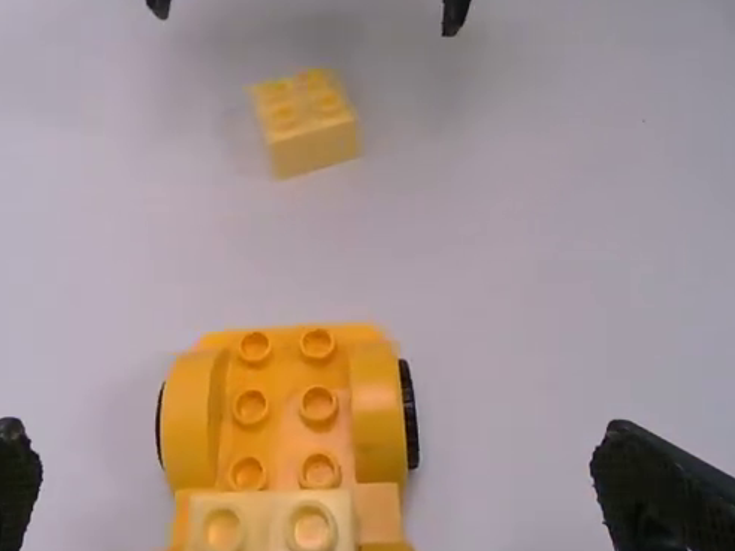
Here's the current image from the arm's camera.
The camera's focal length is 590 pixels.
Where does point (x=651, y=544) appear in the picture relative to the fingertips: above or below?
below
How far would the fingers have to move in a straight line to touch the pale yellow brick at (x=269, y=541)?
2.6 cm
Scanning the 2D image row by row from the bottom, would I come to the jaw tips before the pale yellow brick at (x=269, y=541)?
no
